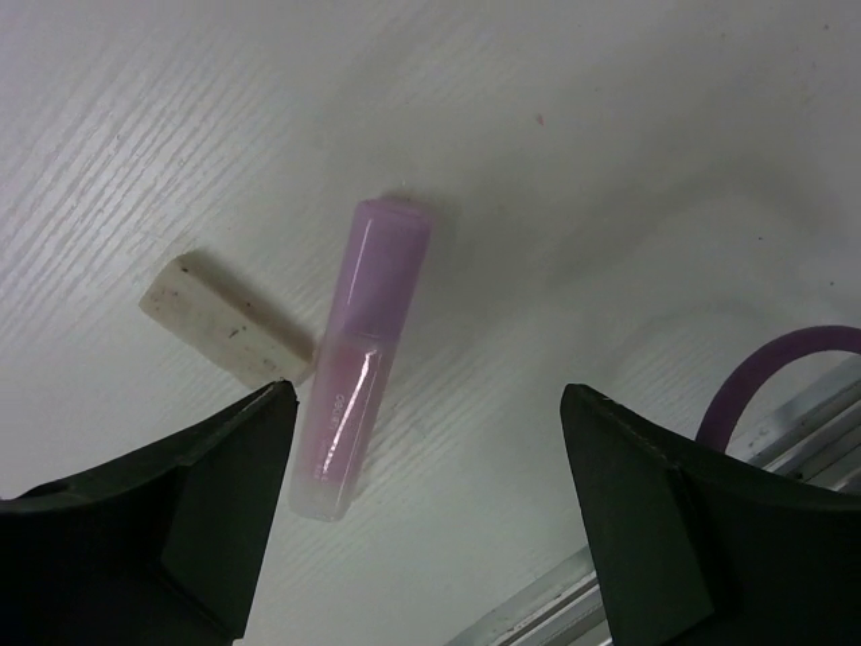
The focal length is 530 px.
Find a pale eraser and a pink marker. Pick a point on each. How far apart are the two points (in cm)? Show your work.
Pale eraser: pixel (222, 319), depth ~ 16.5 cm
Pink marker: pixel (357, 357), depth ~ 17.1 cm
Offset across the image ~ 4.3 cm
Depth offset = 17.1 - 16.5 = 0.6 cm
Distance = sqrt(offset across the image**2 + depth offset**2) = sqrt(4.3**2 + 0.6**2) = 4.3 cm
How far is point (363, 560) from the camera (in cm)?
21.3
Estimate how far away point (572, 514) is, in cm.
20.9
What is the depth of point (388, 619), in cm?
22.4
